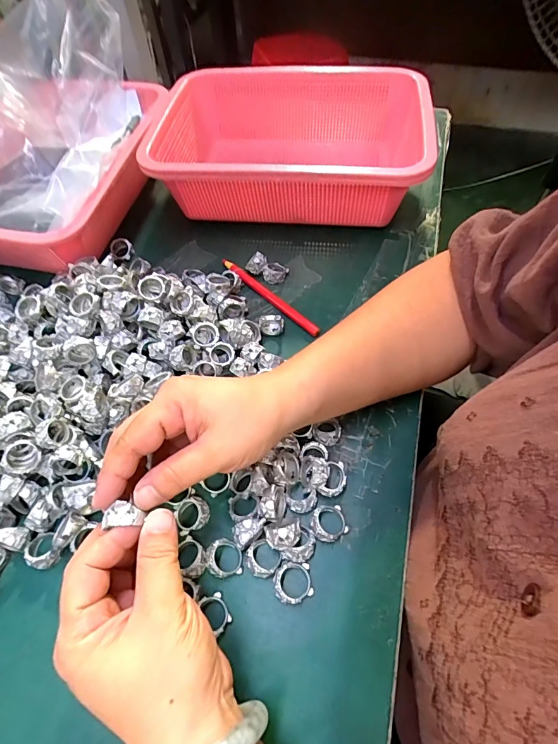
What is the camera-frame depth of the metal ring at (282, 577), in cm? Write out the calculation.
Edge pixels: (292, 562), (292, 605)
Real size across the view ≈ 2.9 cm
Size in pixels = 605 - 562 = 43 px
Focal length ≈ 390 px
Depth = focal length · real size / size in pixels = 390 · 2.9 / 43 = 26.3 cm
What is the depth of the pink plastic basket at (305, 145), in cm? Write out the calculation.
Edge pixels: (136, 153), (437, 153)
Real size across the view ≈ 35.9 cm
Size in pixels = 437 - 136 = 301 px
Depth = focal length · real size / size in pixels = 390 · 35.9 / 301 = 46.5 cm
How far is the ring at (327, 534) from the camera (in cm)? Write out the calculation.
Edge pixels: (310, 526), (347, 526)
Real size across the view ≈ 2.7 cm
Size in pixels = 347 - 310 = 37 px
Depth = focal length · real size / size in pixels = 390 · 2.7 / 37 = 28.5 cm
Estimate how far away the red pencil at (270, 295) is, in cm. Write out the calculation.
Edge pixels: (222, 260), (319, 334)
Real size across the view ≈ 12.6 cm
Size in pixels = √((319 - 222)² + (334 - 260)²) = 122 px
Depth = focal length · real size / size in pixels = 390 · 12.6 / 122 = 40.3 cm
